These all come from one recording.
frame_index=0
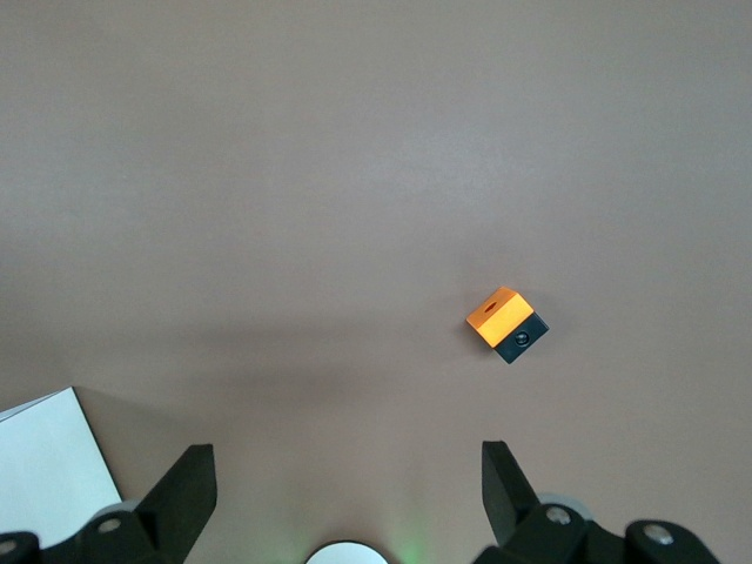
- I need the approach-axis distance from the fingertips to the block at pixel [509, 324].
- About 0.410 m.
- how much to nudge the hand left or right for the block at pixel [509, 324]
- 0.180 m to the right.
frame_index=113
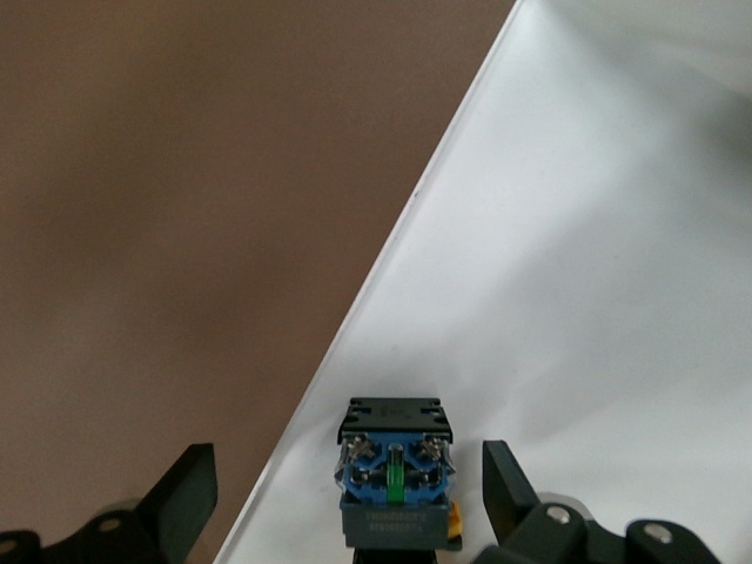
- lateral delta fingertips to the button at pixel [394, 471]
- 0.016 m to the right.
